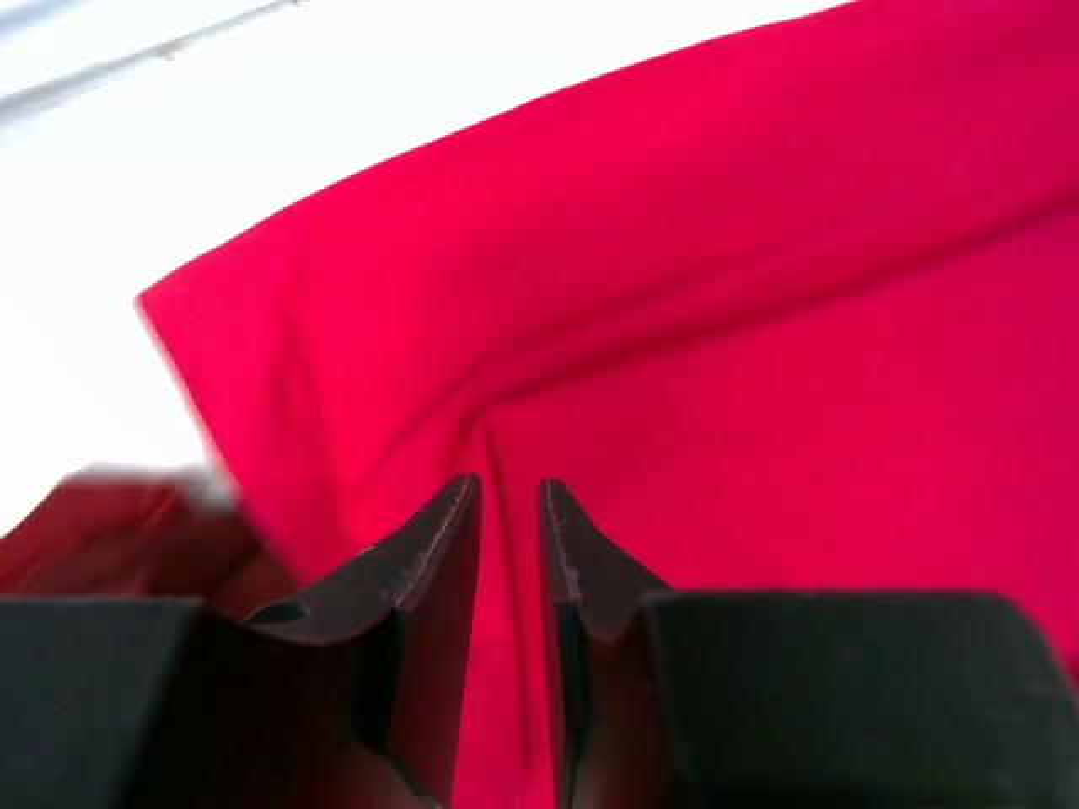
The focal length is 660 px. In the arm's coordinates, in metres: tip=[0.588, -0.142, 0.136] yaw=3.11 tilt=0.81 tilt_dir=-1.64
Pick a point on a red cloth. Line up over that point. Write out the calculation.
Red cloth: pixel (747, 285)
Where the gripper would land: (508, 440)
Error right in the picture ≈ 0.087 m
Error up in the picture ≈ 0.059 m
Picture right, in the arm's axes = (cos(yaw), sin(yaw)) = (cos(3.11), sin(3.11)) = (-1.000, 0.032)
Picture up, in the arm's axes = (-sin(yaw), cos(yaw)) = (-0.032, -1.000)
Move = error right × picture right + error up × picture up = 0.087 × (-1.000, 0.032) + 0.059 × (-0.032, -1.000) = (-0.089, -0.056) m
Target = tip + move = (0.588, -0.142) + (-0.089, -0.056) = (0.499, -0.198) m
Length of the move = √((-0.089)² + (-0.056)²) = 0.105 m
Lined up before moving (within 0.02 m)? 0.105 ≥ 0.02, so no
